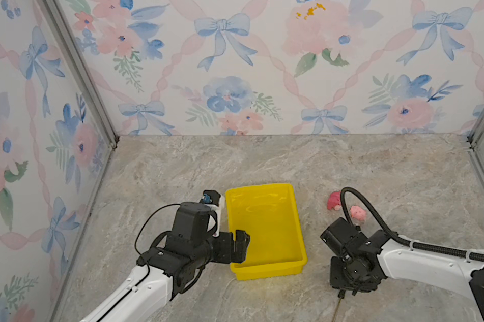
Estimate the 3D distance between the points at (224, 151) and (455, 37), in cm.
72.1
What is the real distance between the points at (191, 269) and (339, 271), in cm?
34.8
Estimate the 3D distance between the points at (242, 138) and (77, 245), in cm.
57.0
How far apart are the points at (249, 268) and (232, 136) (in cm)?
50.4
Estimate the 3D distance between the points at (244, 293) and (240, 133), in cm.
54.7
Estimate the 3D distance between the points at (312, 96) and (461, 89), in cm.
43.5
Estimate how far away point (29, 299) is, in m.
0.83
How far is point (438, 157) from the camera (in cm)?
117.2
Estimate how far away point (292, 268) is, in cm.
90.2
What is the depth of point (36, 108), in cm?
87.7
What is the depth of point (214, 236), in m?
0.77
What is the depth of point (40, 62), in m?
0.90
